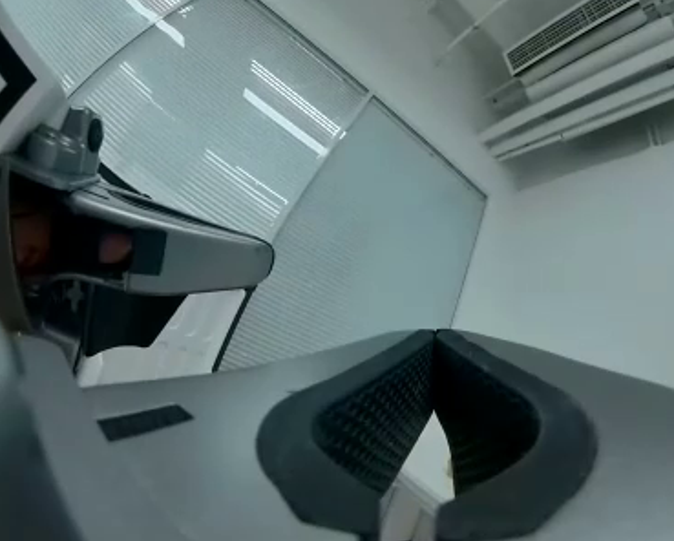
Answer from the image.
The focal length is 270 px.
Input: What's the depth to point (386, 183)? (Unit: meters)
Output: 1.4 m
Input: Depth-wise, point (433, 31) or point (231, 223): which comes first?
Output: point (231, 223)
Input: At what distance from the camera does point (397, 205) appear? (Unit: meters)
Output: 1.4 m
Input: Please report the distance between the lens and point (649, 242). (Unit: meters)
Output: 0.8 m
